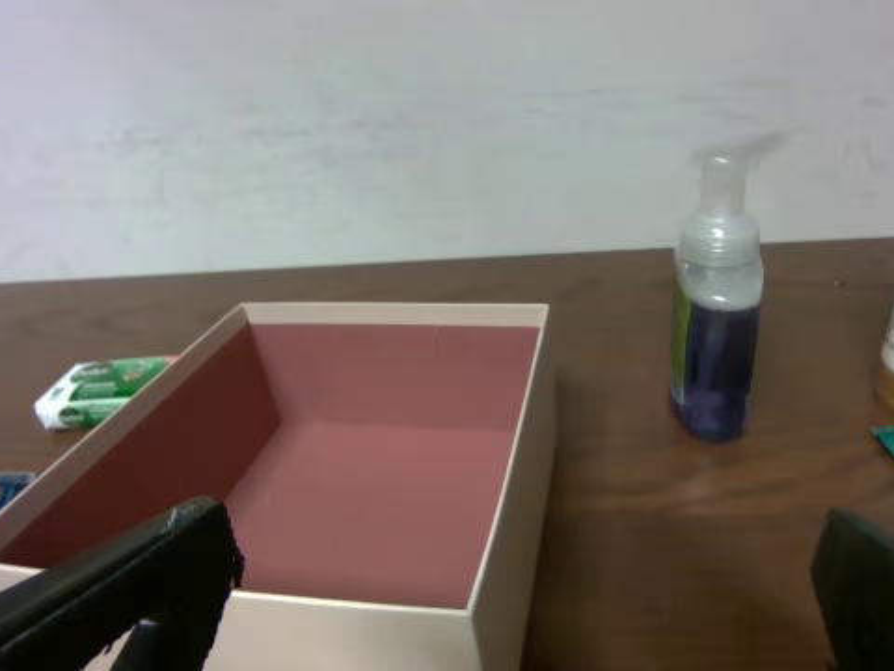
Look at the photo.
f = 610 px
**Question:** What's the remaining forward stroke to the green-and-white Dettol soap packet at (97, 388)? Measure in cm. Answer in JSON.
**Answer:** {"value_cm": 28.3}

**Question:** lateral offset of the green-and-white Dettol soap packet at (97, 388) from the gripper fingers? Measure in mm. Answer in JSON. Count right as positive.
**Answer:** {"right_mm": -288}

